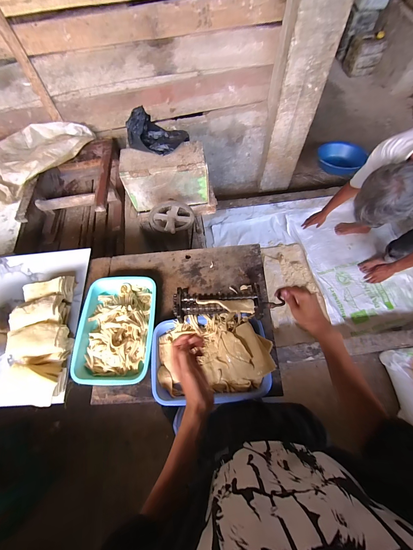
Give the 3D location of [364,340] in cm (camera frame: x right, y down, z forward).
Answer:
(88.3, 36.5, 129.0)

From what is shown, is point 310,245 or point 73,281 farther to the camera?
point 310,245

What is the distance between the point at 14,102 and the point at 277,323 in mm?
2022

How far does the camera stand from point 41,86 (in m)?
1.271

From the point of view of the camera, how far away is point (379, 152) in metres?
1.047

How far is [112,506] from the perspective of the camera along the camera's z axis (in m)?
1.205

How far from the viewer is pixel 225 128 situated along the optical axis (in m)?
1.607

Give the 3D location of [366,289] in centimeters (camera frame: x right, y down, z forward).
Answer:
(107.8, 9.7, 155.5)

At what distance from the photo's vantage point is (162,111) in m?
1.504

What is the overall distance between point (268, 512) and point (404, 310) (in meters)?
1.713

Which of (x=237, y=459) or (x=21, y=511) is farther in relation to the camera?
(x=21, y=511)

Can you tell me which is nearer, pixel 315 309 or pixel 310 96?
pixel 315 309

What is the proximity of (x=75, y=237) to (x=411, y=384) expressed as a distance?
6.681 ft

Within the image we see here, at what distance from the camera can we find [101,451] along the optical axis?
1315 mm

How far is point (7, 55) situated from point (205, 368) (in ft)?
5.826

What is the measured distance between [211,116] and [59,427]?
2.158 meters

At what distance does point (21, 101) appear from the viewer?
132.3cm

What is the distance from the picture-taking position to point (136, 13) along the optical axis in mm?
1080

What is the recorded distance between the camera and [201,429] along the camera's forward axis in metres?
0.401

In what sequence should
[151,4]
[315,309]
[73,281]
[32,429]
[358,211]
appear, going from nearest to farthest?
1. [315,309]
2. [73,281]
3. [358,211]
4. [151,4]
5. [32,429]

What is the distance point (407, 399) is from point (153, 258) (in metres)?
1.561

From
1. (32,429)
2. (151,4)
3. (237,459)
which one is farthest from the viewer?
(32,429)

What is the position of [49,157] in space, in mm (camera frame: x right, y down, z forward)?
(-873, -650, 1281)
